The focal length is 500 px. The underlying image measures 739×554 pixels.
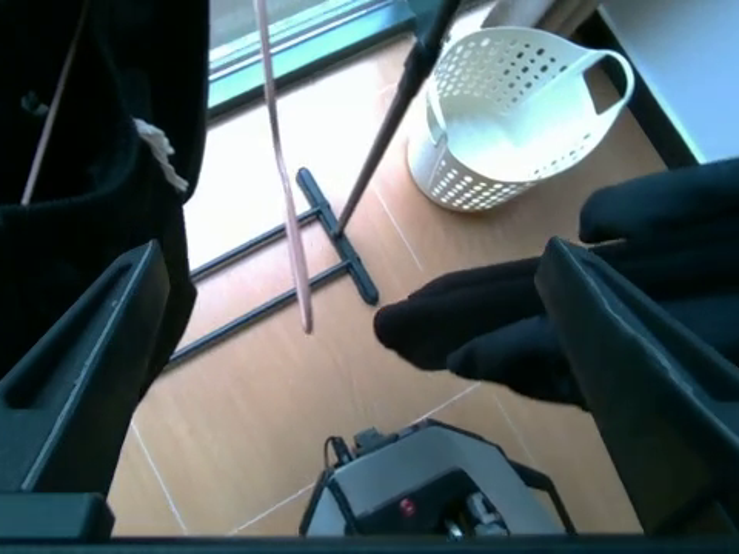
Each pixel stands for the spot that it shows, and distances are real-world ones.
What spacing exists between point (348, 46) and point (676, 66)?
85.3cm

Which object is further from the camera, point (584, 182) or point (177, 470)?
point (584, 182)

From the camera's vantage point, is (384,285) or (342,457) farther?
(384,285)

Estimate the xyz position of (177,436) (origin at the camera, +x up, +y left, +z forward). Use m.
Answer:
(-0.376, 0.453, 1.138)

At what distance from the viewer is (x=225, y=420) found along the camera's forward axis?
3.828 ft

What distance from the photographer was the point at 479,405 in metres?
1.297

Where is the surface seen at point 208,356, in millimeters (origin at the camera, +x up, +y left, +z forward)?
(-193, 393, 1186)

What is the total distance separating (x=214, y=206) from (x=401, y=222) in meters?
0.489

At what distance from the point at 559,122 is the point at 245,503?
3.849ft

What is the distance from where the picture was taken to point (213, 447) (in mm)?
1150

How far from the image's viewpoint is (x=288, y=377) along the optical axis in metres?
1.216

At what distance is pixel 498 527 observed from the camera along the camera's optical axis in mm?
1036

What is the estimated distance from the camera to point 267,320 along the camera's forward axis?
123.0 cm

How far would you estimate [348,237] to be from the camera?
1313 millimetres

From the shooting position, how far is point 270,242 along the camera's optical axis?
49.58 inches

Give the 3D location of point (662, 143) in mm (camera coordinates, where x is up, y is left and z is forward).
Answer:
(379, -827, 1508)

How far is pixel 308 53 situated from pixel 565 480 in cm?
130.0

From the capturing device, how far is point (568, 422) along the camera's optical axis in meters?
1.334

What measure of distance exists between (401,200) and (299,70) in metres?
0.451

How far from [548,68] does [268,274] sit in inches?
32.60
